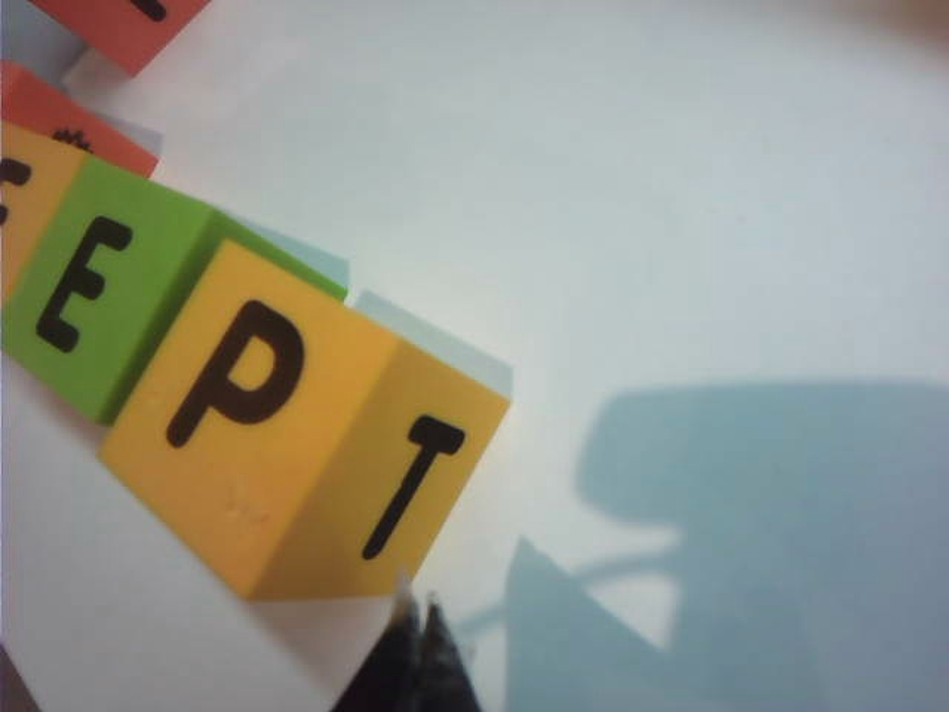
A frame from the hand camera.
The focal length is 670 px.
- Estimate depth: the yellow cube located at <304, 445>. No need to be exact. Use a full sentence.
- The camera sees the yellow cube located at <304, 445> at a depth of 114 millimetres.
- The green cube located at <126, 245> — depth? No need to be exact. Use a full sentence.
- Looking through the camera, the green cube located at <126, 245> is about 149 millimetres away.
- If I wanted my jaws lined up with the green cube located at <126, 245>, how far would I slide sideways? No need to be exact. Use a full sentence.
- Measured left/right from the fingertips, the green cube located at <126, 245> sits 71 millimetres to the left.
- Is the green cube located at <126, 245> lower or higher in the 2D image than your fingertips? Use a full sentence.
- In the 2D image, the green cube located at <126, 245> appears higher than the fingertips.
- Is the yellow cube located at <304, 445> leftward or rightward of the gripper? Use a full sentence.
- The yellow cube located at <304, 445> lies to the gripper's left.
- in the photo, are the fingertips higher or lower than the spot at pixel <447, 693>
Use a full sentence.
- In the photo, the fingertips appear higher than the spot at pixel <447, 693>.
